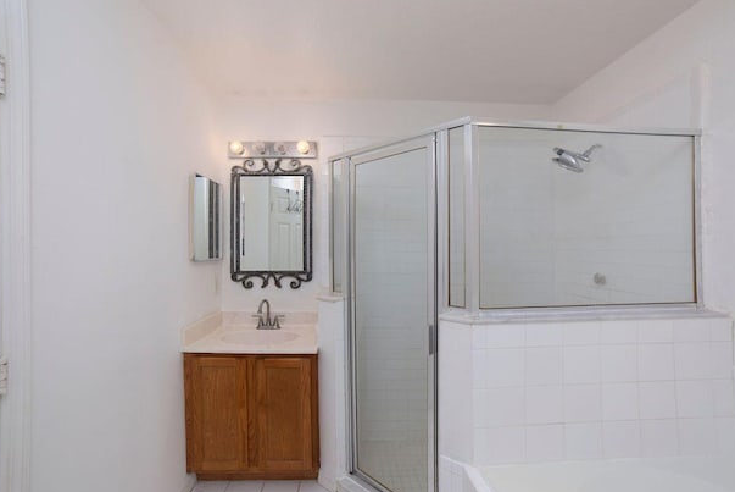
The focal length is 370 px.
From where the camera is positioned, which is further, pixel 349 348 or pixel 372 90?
pixel 372 90

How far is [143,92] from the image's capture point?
5.60 feet

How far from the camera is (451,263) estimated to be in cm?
159

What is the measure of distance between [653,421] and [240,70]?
9.07 ft

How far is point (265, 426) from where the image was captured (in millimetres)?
2118

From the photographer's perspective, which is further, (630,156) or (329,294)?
(329,294)

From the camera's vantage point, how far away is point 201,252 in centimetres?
230

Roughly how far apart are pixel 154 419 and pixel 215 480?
2.36 ft

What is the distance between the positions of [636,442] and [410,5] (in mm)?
2096

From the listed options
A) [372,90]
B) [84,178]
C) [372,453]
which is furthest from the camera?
[372,90]

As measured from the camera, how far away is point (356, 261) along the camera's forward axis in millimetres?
2057

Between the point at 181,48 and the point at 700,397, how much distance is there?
9.83 feet

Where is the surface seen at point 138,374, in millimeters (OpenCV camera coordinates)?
(-1012, 567, 1643)

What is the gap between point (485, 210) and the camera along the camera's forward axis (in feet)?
5.01

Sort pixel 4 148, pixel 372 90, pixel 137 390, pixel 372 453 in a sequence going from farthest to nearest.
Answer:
pixel 372 90
pixel 372 453
pixel 137 390
pixel 4 148

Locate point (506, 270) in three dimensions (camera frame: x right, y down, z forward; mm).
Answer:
(591, 104, 1561)

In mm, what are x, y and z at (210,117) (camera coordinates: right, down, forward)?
(-1071, -873, 2546)

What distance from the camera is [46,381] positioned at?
45.3 inches

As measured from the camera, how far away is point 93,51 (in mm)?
1369

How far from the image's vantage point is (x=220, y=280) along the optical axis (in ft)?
8.74

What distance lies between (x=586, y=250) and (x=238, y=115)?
2384mm

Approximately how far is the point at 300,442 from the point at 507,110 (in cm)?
270

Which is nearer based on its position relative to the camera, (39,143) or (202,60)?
(39,143)
